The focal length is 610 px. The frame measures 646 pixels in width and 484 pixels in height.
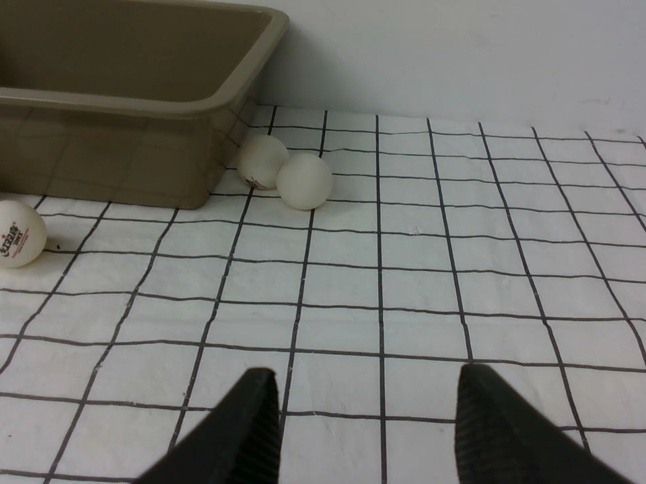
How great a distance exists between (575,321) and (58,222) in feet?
1.140

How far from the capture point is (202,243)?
415mm

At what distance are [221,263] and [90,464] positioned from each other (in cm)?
15.2

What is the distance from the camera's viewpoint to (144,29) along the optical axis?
558mm

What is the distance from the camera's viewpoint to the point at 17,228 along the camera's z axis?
373 mm

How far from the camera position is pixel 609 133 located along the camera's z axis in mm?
567

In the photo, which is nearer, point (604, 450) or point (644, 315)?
point (604, 450)

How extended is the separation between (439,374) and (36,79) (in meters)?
0.486

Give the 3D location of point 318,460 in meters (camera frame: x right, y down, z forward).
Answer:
(-0.002, 0.101, 0.282)

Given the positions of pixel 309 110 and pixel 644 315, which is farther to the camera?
pixel 309 110

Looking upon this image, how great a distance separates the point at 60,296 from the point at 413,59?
0.364 m

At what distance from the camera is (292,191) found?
1.441ft

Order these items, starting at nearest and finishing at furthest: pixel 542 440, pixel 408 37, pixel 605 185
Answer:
pixel 542 440
pixel 605 185
pixel 408 37

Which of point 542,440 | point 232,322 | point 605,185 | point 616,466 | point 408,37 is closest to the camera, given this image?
point 542,440

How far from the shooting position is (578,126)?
573 millimetres

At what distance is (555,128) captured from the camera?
57.3cm

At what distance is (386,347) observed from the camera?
0.339 meters

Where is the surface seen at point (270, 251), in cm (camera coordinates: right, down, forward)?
(-3.5, 0.7, 41.0)

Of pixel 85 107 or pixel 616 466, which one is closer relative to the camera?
pixel 616 466

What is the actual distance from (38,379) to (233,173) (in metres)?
0.228

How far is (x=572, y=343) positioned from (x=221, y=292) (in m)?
0.209

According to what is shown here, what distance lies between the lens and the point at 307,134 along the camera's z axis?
554mm

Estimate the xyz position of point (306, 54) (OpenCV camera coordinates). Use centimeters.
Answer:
(-1.5, -17.5, 57.2)
